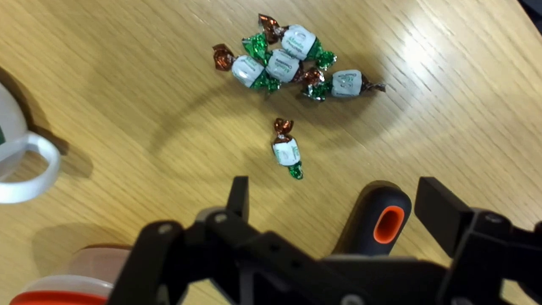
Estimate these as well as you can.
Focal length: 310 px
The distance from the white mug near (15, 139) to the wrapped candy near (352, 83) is 260 mm.
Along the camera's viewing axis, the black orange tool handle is 271 mm out.
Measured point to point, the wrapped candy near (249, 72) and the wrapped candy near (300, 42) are 42 mm apart.
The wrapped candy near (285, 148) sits 258 mm from the camera.
